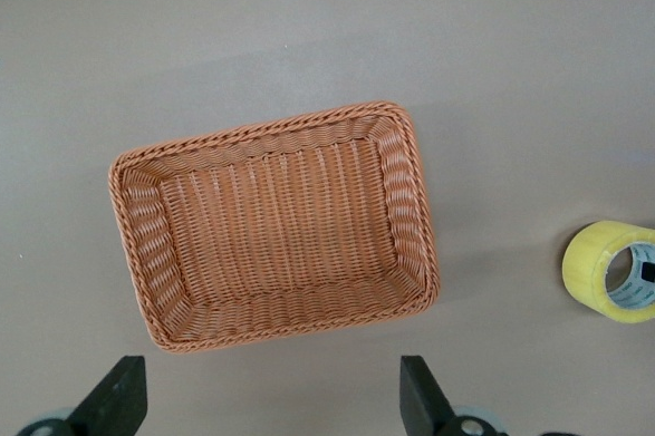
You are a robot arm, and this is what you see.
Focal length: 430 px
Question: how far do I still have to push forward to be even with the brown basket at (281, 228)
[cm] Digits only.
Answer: 37.7

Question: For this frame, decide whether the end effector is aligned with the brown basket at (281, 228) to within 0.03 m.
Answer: yes

